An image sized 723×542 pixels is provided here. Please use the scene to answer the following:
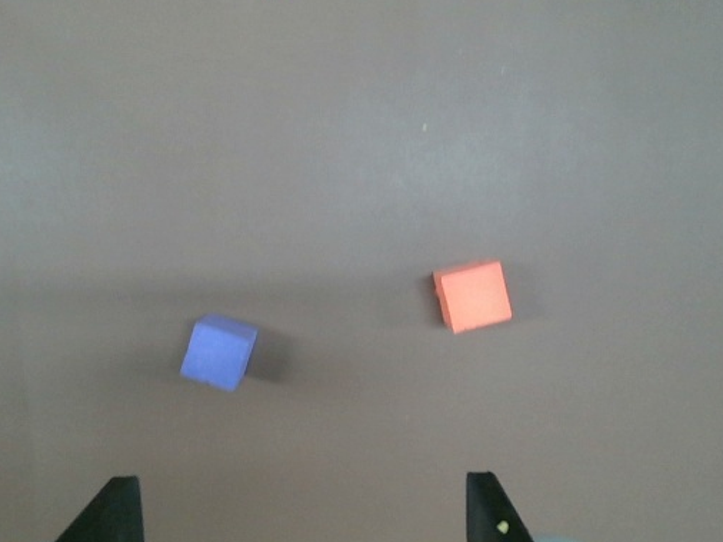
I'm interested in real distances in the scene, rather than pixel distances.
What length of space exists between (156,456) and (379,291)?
1.085 feet

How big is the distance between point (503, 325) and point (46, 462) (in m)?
0.57

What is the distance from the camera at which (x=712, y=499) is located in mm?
650

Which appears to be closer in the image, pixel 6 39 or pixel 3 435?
pixel 6 39

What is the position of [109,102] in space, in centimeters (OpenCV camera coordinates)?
(-27.9, -18.7, 60.2)

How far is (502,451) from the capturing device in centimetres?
64.4

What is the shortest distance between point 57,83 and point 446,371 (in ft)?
1.77

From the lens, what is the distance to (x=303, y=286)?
24.56 inches

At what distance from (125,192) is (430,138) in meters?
0.35

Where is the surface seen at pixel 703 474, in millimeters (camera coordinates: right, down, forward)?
(397, 236, 647)

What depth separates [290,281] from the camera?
2.044ft

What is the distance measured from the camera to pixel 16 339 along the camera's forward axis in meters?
0.63

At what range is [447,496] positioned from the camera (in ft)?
2.13

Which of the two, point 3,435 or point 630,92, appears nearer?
point 630,92

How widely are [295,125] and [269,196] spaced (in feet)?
0.27

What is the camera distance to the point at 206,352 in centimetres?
57.2

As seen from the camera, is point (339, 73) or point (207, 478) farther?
point (207, 478)

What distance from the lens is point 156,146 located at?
0.61m

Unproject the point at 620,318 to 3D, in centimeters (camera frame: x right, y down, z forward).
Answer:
(29.1, 5.3, 62.8)

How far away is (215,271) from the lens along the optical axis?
62.2 cm

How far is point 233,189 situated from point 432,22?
280mm
